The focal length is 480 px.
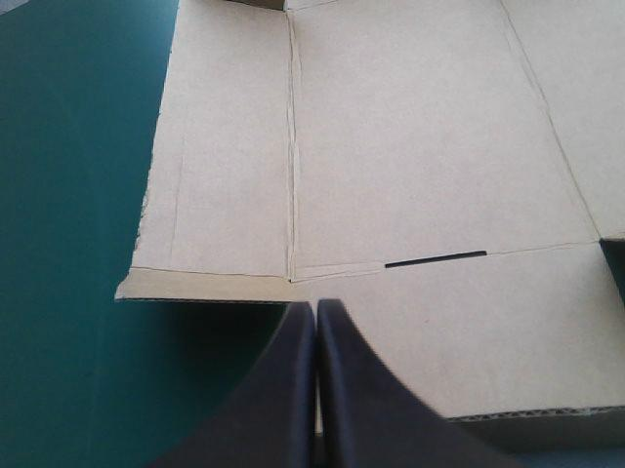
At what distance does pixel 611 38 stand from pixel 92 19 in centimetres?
51.2

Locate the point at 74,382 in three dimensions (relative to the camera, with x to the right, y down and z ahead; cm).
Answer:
(-15.0, 11.1, 31.3)

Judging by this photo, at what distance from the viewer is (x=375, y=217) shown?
320 millimetres

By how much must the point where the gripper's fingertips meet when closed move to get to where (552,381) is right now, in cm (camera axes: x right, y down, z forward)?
(12.0, 5.5, 12.4)

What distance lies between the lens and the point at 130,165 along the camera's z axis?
407 mm

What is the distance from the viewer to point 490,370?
0.25 m

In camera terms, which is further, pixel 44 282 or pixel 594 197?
pixel 44 282

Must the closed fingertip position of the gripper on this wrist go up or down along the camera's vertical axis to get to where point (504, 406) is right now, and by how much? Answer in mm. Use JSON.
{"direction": "down", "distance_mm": 66}

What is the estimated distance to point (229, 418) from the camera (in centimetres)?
7.1

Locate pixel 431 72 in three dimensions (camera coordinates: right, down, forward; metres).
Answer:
(0.095, -0.107, 0.375)

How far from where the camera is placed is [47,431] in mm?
300

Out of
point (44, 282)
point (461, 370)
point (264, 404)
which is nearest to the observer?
point (264, 404)

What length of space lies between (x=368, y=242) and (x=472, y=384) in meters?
0.10

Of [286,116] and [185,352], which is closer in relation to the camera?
[185,352]

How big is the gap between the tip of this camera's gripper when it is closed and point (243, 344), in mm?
190

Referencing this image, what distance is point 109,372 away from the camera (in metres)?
0.31

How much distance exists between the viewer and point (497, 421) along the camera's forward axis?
24.0 centimetres

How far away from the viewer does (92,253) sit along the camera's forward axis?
0.37 meters

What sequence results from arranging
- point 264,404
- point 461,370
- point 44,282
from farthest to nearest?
point 44,282, point 461,370, point 264,404

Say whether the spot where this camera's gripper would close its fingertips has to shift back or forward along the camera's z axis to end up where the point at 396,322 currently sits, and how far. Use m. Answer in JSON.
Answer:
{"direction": "forward", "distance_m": 0.160}

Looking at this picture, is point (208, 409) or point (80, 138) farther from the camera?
point (80, 138)

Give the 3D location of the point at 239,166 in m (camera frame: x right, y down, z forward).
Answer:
(-0.052, -0.033, 0.361)

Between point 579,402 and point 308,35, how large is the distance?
1.140 feet

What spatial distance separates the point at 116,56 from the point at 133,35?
3.1cm

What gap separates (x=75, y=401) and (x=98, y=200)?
158mm

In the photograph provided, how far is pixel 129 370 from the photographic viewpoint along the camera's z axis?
308 millimetres
